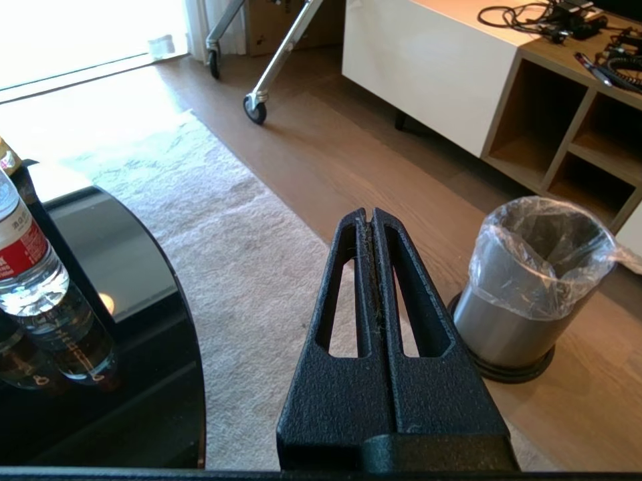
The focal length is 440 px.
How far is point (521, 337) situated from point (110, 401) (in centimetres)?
66.9

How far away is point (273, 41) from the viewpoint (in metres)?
1.914

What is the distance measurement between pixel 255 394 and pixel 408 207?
26.07 inches

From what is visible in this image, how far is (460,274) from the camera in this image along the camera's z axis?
1.055 meters

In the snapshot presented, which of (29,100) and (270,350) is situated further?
(29,100)

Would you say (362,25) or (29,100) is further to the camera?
(29,100)

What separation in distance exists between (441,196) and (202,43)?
1.193m

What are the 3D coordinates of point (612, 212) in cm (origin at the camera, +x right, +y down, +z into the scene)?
(67.2, -6.5, 99.5)

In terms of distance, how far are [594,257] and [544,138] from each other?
2.049ft

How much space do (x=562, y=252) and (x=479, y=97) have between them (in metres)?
0.511

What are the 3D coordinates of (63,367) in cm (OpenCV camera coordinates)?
(-23.0, 11.4, 39.4)

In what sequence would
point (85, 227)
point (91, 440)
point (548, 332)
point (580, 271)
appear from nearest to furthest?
point (91, 440), point (85, 227), point (580, 271), point (548, 332)

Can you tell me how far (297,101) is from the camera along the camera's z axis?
1624 millimetres

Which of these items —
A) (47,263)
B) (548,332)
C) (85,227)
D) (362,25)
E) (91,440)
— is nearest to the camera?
(91,440)

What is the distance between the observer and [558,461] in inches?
29.68

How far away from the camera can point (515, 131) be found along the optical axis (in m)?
1.176

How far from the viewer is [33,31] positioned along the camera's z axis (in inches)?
62.89

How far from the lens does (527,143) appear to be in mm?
1190

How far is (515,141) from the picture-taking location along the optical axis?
119.9 cm

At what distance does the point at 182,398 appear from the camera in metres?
0.376

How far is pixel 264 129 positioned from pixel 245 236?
50.9 centimetres

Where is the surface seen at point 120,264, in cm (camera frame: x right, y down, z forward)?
(-21.4, 2.7, 47.2)

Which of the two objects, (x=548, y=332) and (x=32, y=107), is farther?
(x=32, y=107)
